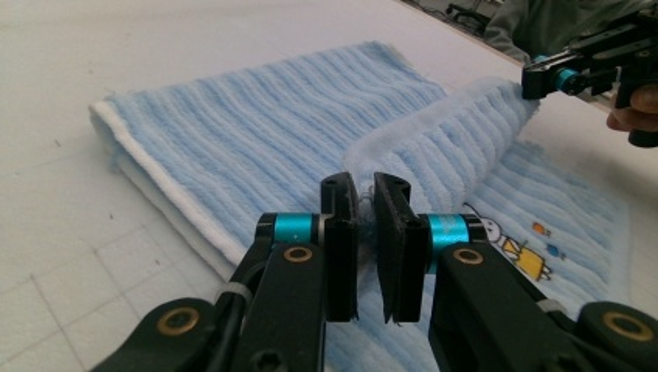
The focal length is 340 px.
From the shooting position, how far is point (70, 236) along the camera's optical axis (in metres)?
0.14

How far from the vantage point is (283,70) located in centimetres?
25.7

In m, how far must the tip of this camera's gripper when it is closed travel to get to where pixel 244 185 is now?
0.09

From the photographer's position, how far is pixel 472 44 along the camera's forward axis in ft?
1.61

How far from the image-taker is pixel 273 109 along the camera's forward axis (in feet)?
0.76

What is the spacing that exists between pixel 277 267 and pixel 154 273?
9.1 cm

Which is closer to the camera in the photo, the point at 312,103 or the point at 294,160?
the point at 294,160

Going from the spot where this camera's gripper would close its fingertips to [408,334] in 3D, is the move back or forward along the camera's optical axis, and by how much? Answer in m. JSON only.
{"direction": "forward", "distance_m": 0.030}

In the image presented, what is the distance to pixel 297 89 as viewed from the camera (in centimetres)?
25.1

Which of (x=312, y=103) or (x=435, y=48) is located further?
(x=435, y=48)

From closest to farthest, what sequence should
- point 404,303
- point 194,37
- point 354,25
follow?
point 404,303 → point 194,37 → point 354,25

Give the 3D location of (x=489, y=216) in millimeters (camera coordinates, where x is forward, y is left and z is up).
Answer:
(215, -103, -19)

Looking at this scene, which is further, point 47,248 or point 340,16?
point 340,16

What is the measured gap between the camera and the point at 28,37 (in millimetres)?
223

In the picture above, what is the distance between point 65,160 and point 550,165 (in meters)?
0.34

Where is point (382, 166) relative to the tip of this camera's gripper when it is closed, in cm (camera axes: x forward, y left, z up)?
(5.2, -1.6, 1.7)

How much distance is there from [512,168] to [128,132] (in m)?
0.26

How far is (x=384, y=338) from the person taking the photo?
0.456 ft

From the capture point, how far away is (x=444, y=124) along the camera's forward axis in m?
0.20

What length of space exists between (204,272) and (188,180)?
0.05 m

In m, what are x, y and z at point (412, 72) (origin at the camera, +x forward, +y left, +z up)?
(0.325, -0.080, 0.110)

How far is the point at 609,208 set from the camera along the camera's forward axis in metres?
0.26

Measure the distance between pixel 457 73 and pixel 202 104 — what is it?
11.65 inches

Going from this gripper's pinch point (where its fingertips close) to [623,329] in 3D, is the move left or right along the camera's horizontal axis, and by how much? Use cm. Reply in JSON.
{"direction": "right", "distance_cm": 3.8}

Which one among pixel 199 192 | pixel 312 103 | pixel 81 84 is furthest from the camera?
pixel 312 103

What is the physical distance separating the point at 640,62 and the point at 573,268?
15.1 cm

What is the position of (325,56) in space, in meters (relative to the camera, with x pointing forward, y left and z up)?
(0.288, 0.004, 0.111)
